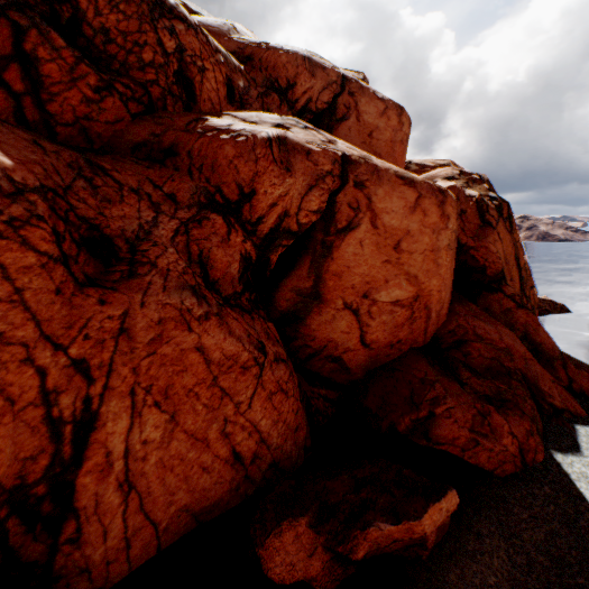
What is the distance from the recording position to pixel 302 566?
920 cm

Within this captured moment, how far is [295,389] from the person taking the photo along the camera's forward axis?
13.6 meters

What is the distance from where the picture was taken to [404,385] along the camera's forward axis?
55.2 feet

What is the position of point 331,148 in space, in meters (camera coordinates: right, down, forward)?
(1.77, -7.09, 17.02)

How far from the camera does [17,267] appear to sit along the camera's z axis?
733cm

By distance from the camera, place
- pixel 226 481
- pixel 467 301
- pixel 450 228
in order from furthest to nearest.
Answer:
pixel 467 301 > pixel 450 228 > pixel 226 481

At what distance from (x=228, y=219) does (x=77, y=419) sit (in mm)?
8148

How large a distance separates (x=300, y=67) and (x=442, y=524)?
2716 cm

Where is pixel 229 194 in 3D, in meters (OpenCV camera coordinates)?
(-2.55, -3.92, 13.63)

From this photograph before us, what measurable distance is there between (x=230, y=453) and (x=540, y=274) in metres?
73.3

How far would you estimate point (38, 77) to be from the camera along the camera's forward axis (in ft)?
40.4

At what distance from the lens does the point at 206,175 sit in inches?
539

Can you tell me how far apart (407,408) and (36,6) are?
2133 centimetres

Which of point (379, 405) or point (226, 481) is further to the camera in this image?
point (379, 405)

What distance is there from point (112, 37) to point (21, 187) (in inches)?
422

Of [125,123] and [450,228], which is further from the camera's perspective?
[450,228]

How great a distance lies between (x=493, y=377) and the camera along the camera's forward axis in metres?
17.5

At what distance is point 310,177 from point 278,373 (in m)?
8.20

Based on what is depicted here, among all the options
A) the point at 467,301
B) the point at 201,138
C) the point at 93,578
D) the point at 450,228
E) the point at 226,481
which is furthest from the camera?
the point at 467,301

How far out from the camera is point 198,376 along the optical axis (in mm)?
10969

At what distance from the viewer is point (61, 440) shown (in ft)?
27.9

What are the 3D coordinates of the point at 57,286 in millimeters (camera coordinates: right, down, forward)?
(-5648, -204, 8305)

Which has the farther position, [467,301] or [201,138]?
[467,301]
